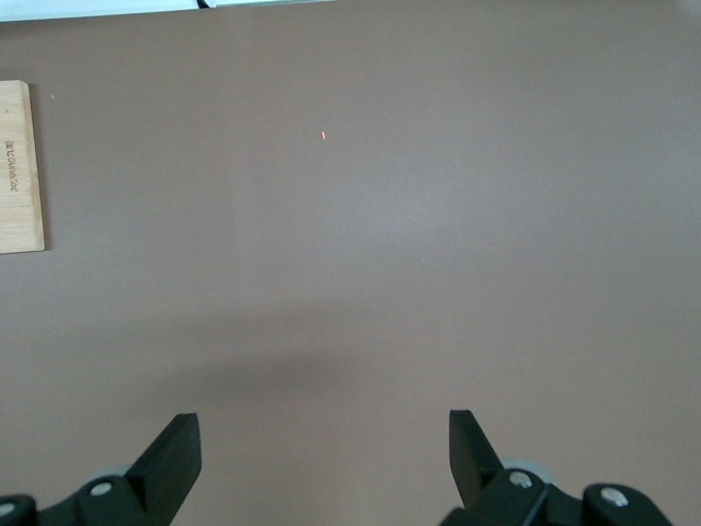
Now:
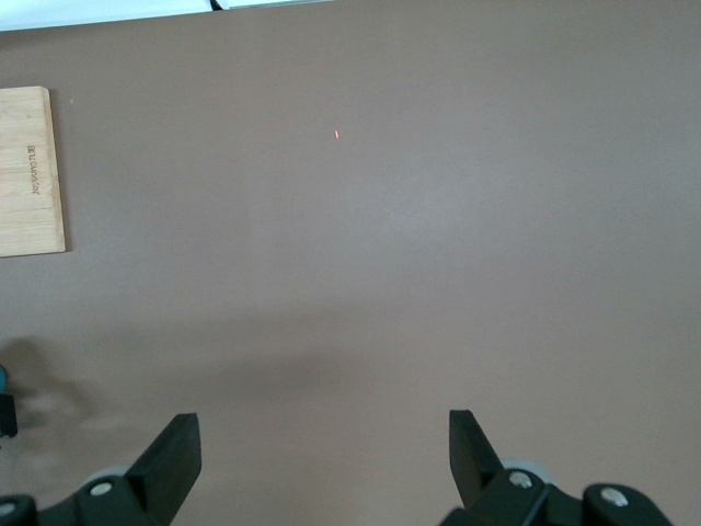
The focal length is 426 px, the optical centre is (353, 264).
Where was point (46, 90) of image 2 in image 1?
[26, 84]
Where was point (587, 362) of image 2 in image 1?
[568, 363]
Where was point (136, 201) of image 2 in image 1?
[119, 199]
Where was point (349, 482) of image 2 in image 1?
[334, 483]
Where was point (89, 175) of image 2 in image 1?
[70, 173]
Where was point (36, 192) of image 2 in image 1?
[14, 189]
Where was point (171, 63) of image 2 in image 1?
[156, 60]
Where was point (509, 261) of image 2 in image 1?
[493, 263]
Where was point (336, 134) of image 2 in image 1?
[323, 135]
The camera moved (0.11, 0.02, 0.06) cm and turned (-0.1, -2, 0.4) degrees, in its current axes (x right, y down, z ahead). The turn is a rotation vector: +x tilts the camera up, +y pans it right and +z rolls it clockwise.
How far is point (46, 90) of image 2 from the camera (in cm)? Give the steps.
In image 1: (26, 84)
Lens distortion: small
Without the rotation = (26, 84) rotated by (0.1, 2, -0.4) degrees = (48, 90)
Disparity in x = 48 − 46 = 2 px, too small to triangulate
Depth by eye ≈ 61.2 cm
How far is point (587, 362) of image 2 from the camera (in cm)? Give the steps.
In image 1: (568, 363)
Lens distortion: small
Without the rotation = (568, 363) rotated by (0.1, 2, -0.4) degrees = (588, 362)
Disparity in x = 588 − 587 = 1 px, too small to triangulate
Depth by eye ≈ 61.2 cm
